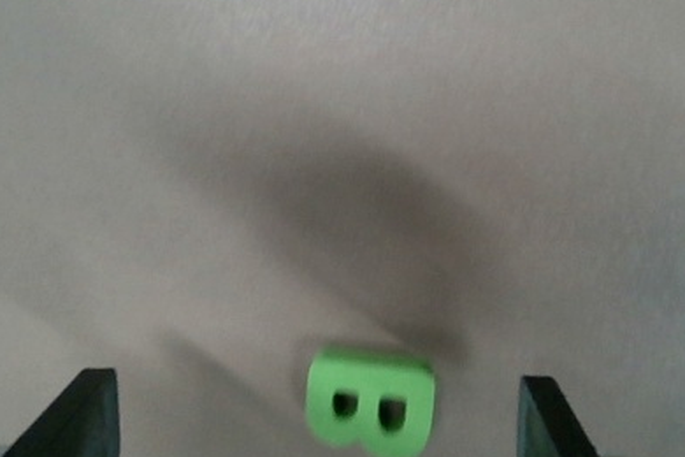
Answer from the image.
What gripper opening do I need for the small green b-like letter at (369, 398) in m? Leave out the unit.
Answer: 0.031
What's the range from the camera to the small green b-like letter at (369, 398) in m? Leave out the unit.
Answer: 0.165
